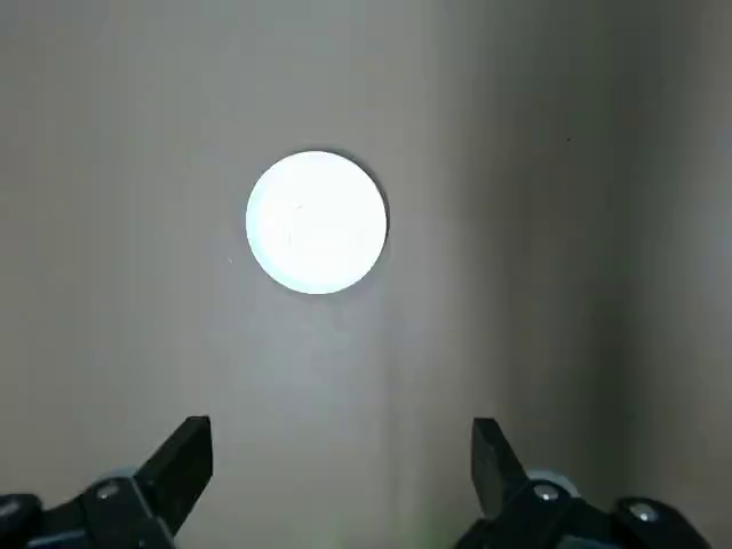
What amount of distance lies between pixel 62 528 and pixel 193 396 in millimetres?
596

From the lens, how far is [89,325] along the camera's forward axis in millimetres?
635

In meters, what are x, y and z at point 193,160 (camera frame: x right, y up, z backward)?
(-0.232, 0.160, -0.588)

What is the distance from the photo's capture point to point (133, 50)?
568 mm

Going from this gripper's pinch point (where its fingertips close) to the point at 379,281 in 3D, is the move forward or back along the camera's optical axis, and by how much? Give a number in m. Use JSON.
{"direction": "forward", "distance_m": 0.447}

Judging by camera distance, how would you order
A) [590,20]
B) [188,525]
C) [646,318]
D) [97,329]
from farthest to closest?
[188,525] > [97,329] > [646,318] > [590,20]

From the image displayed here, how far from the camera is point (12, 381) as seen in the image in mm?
656

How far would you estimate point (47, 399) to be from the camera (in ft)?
2.161

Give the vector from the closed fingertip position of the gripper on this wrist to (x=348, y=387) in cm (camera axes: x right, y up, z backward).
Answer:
(-2.0, -10.0, -47.5)

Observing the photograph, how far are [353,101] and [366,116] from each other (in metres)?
0.024

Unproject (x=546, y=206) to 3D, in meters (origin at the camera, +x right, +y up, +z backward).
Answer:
(0.231, 0.096, -0.573)

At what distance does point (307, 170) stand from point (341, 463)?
421 mm

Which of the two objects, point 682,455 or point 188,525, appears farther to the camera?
point 188,525

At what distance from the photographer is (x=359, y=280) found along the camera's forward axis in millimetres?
604

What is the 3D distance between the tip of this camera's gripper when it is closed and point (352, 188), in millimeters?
452

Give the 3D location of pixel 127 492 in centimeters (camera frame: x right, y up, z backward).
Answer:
(-5.3, -4.7, -9.7)

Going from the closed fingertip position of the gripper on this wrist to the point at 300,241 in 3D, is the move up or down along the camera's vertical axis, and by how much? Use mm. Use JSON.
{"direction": "up", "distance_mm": 102}

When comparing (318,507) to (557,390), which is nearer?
(557,390)

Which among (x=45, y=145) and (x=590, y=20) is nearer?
(x=590, y=20)

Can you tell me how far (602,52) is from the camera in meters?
0.538

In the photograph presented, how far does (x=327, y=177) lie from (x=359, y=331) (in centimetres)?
21.1

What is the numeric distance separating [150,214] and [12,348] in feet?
0.980

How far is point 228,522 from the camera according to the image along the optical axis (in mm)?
679

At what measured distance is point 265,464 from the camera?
2.161ft

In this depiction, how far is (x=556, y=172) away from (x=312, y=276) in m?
0.344

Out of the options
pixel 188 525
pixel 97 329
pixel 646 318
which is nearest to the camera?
pixel 646 318

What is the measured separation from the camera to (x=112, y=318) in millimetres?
632
